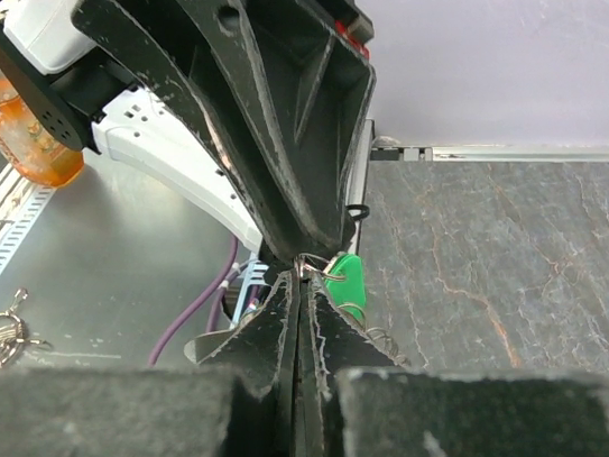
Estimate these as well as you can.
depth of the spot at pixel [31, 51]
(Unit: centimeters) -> 39.5
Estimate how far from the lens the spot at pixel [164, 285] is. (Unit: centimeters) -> 58.8
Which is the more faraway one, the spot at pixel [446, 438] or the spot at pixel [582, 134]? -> spot at pixel [582, 134]
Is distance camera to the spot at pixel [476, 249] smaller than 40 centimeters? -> no
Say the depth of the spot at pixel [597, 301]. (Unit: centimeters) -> 49.5
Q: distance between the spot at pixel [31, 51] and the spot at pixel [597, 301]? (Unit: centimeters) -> 57.8
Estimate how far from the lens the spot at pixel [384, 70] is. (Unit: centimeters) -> 65.9
